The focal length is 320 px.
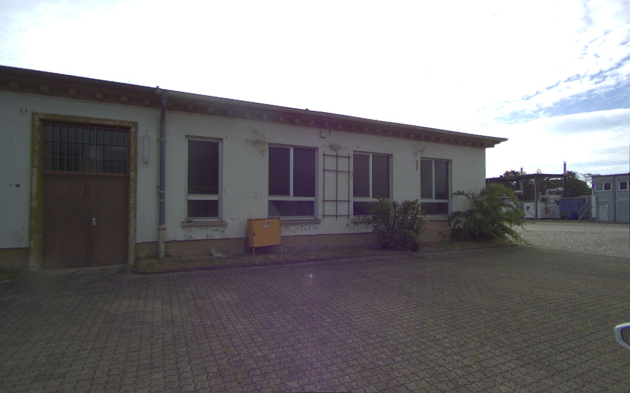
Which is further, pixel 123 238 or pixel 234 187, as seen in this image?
pixel 234 187

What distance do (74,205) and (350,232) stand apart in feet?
24.9

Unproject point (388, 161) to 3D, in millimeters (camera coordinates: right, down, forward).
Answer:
(2545, -1299, 11627)

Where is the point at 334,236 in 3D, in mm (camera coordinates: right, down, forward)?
(570, 1196, 10540)

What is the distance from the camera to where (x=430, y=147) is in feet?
40.9

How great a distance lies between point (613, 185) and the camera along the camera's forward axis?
40.9 metres

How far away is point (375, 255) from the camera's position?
9205mm

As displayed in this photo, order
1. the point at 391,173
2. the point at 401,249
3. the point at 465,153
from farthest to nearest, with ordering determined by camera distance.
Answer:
the point at 465,153, the point at 391,173, the point at 401,249

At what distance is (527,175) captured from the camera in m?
55.0

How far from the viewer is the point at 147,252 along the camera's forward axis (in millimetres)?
8131

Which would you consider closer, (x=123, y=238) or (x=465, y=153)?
(x=123, y=238)

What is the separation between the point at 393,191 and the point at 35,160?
394 inches

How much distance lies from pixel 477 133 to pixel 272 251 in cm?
924

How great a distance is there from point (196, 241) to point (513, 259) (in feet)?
28.1

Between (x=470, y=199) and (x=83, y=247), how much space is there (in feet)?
42.8

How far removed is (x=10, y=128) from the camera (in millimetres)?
6993

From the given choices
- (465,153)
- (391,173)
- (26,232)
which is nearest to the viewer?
(26,232)

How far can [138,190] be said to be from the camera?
8.04 metres

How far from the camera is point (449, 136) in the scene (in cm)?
1252

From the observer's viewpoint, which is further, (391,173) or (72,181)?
(391,173)

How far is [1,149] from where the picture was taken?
6.92m

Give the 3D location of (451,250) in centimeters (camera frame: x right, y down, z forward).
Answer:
(432, 158, 1037)

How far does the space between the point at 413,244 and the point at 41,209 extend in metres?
9.64
